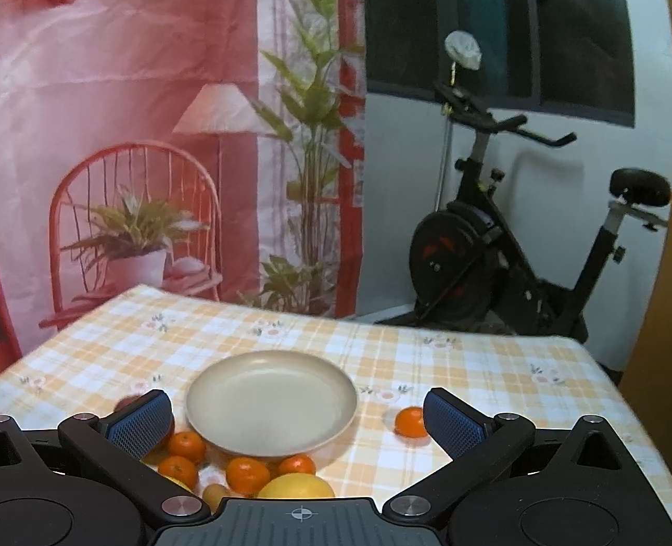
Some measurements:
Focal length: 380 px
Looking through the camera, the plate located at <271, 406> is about 17 inches away.
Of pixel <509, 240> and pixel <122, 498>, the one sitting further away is pixel <509, 240>.
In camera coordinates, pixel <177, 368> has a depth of 20 inches.
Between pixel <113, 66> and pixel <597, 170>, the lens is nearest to pixel <113, 66>.
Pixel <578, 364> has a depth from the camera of 21 inches.
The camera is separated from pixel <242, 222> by 38 inches.
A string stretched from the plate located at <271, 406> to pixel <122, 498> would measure 16 inches.
